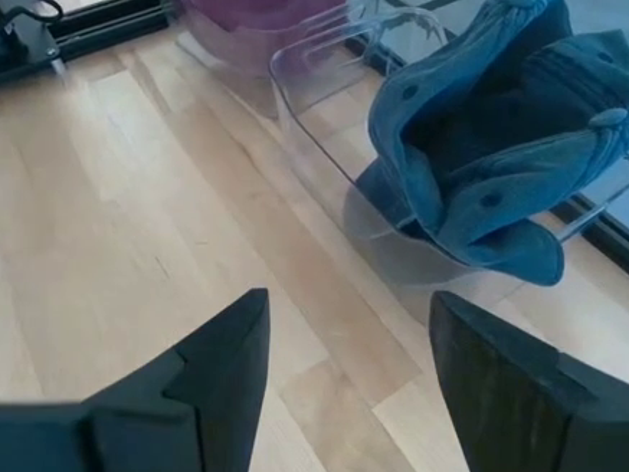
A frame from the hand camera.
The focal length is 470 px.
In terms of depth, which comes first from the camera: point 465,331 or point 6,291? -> point 465,331
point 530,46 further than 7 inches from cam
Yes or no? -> Yes
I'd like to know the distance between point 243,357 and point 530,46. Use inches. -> 11.4
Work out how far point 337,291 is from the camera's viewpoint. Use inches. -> 14.9
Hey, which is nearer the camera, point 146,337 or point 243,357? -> point 243,357
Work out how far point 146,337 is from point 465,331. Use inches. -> 12.5
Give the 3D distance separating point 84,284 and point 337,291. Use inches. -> 8.2
